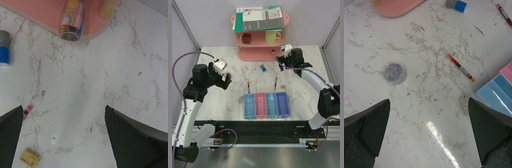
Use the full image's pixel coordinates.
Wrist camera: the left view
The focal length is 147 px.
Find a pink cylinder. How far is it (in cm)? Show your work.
Position in the image: (71, 21)
Opposite edges: (60, 19), (83, 21)
Size in the image = √((83 - 60)² + (21 - 19)²) = 23 px
Physical size ≈ 4.0 cm
Distance from the camera = focal length × physical size / size in the image = 147 × 4.0 / 23 = 25.6 cm
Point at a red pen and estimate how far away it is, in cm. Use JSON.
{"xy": [28, 109], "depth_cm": 29.7}
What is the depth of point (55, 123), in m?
0.306
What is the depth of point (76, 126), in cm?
31.1
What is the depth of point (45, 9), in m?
0.302
